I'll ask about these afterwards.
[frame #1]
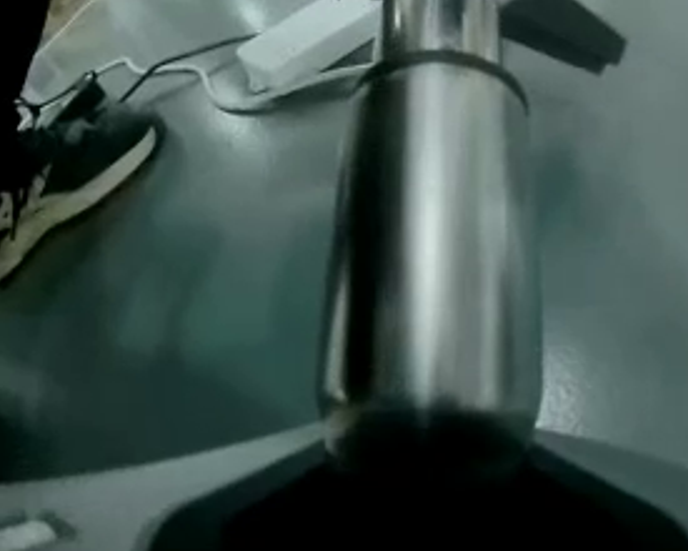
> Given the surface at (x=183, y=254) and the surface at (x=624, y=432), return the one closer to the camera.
surface at (x=624, y=432)
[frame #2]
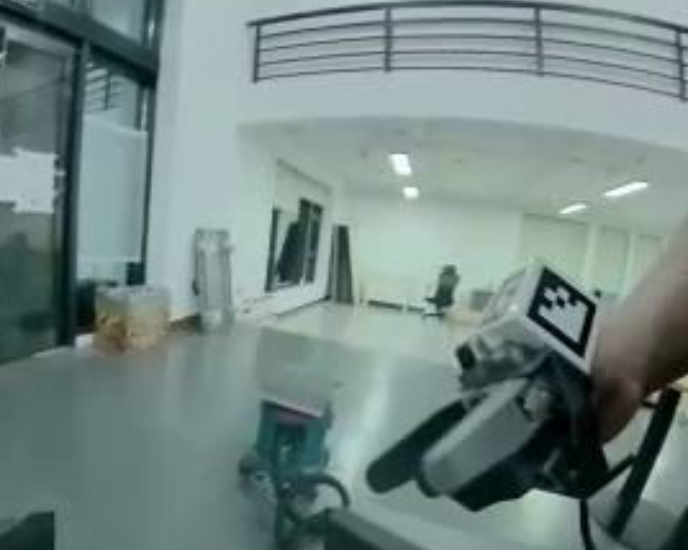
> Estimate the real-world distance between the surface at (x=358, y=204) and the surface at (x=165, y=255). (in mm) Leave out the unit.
5347
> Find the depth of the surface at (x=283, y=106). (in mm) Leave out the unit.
4141
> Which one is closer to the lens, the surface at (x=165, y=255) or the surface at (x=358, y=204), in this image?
surface at (x=165, y=255)
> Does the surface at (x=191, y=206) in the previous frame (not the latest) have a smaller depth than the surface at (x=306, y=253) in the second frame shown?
yes
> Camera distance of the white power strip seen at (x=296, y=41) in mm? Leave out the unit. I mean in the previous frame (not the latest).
339
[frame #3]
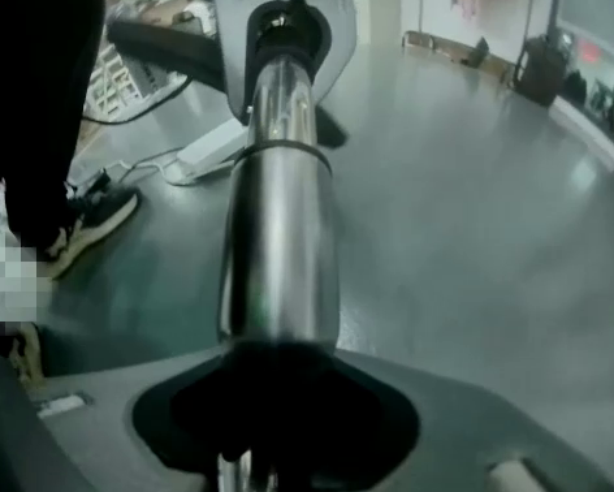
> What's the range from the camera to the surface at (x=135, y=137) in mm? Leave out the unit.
547
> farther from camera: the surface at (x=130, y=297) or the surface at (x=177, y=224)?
surface at (x=177, y=224)
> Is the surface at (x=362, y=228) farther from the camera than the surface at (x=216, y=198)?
no
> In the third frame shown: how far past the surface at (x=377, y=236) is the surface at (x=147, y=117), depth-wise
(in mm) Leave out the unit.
420
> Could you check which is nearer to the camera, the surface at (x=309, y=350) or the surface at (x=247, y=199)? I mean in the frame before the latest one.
surface at (x=309, y=350)
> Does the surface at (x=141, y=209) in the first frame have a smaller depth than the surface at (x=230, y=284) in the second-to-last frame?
yes
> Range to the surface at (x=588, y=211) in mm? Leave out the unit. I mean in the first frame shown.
201
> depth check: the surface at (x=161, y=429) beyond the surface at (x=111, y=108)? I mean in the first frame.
no
